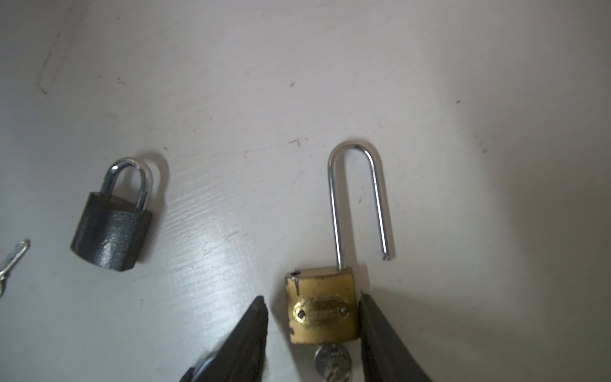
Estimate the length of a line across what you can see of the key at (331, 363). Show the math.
Real size ≈ 1.7 cm
Edges: (315, 363), (352, 363)
Size in the image = 352 - 315 = 37 px
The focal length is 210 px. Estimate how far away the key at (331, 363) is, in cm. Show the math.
Distance from the camera = focal length * real size / size in the image = 210 * 1.7 / 37 = 9.6 cm
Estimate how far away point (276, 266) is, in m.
0.10
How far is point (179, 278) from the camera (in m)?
0.11
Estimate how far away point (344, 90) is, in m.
0.11
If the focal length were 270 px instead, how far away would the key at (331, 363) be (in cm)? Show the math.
Distance from the camera = focal length * real size / size in the image = 270 * 1.7 / 37 = 12.4 cm
